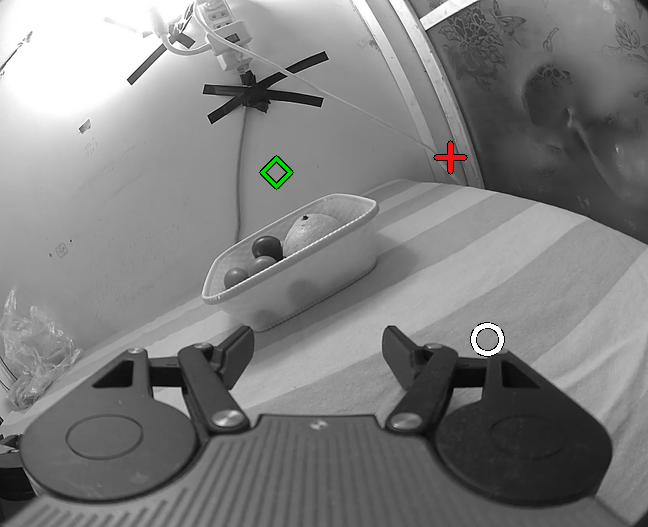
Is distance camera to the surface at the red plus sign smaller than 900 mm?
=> yes
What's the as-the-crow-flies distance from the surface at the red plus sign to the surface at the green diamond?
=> approx. 314 mm
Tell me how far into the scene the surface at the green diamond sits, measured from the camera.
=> approx. 491 mm
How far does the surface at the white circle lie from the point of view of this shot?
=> approx. 137 mm
